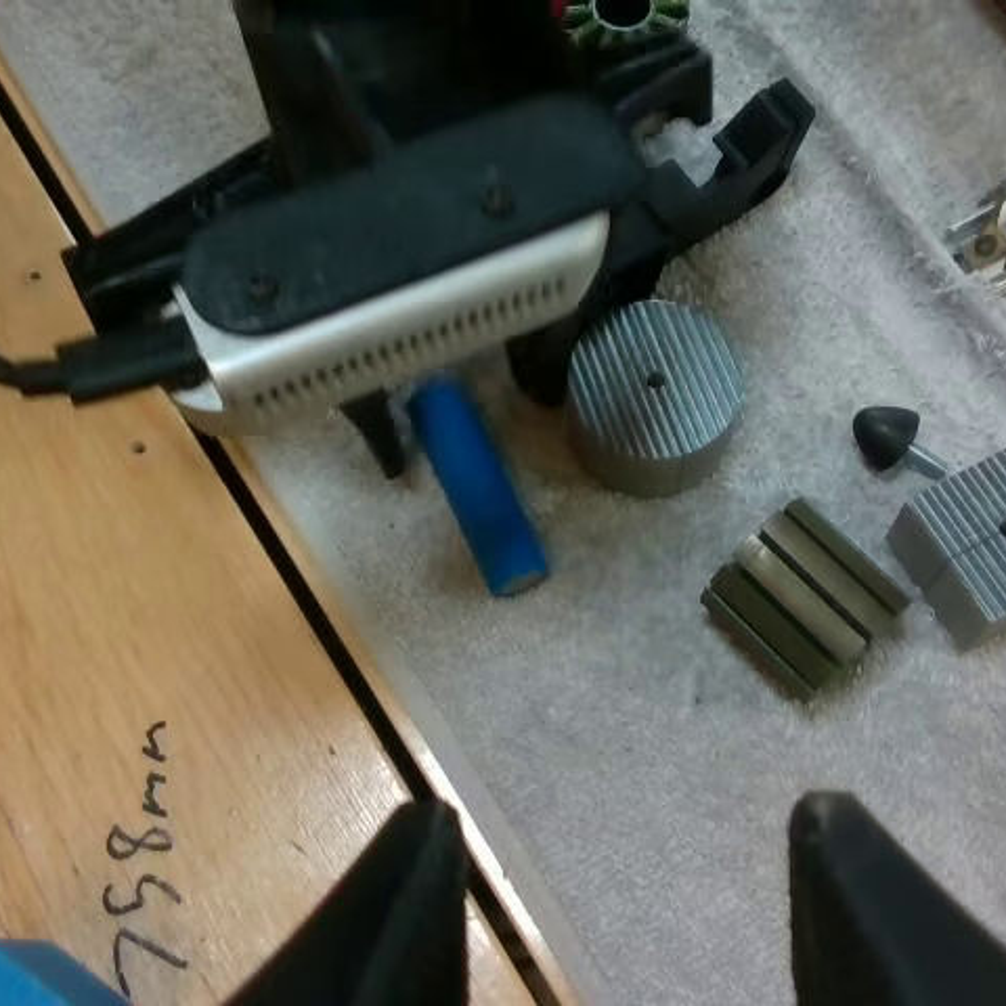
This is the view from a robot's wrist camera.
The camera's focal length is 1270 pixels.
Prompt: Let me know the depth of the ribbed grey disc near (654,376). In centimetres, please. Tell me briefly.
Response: Measured from the camera, the ribbed grey disc near (654,376) is 35.6 centimetres away.

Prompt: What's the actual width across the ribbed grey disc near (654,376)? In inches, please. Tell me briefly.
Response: The ribbed grey disc near (654,376) has a width of 1.9 inches.

